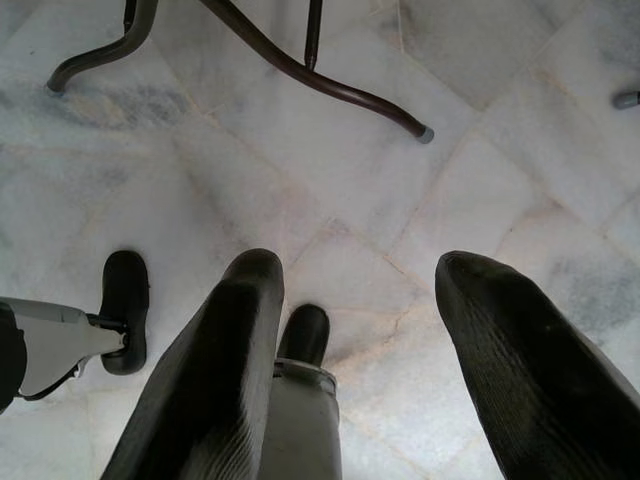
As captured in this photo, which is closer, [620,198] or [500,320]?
[500,320]

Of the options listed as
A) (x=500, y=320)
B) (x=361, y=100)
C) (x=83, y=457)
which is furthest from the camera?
(x=83, y=457)

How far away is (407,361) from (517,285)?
0.62m

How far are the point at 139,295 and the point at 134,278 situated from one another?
0.091 feet

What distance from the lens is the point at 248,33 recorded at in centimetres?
46.8

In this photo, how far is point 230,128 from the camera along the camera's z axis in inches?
26.14

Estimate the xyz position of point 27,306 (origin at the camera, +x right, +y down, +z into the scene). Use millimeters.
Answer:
(-281, 66, 385)

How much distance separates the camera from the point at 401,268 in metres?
0.66

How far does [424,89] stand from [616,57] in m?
0.32

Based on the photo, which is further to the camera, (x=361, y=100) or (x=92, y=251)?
(x=92, y=251)

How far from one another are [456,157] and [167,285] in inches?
20.30

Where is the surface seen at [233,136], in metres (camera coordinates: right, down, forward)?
(-0.146, -0.164, 0.664)

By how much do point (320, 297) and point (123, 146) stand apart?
40.5 centimetres

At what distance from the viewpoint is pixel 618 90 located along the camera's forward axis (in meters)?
0.67

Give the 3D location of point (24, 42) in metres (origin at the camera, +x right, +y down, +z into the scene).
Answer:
(-0.490, -0.319, 0.665)

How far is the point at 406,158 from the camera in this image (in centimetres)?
66.7

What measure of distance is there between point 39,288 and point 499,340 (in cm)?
76.1

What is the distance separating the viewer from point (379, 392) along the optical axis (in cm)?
65.2

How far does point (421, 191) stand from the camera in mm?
666

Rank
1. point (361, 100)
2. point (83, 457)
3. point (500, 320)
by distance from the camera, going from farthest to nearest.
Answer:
point (83, 457) > point (361, 100) > point (500, 320)

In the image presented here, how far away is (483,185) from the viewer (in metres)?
0.67

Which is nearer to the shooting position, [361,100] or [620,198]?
[361,100]

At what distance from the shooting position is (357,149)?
666mm
